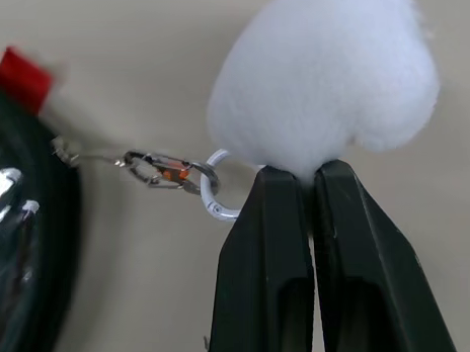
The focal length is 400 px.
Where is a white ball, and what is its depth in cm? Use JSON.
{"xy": [331, 69], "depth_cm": 8.7}
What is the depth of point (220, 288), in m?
0.06
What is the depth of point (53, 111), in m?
0.17
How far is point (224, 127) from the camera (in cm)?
9.7
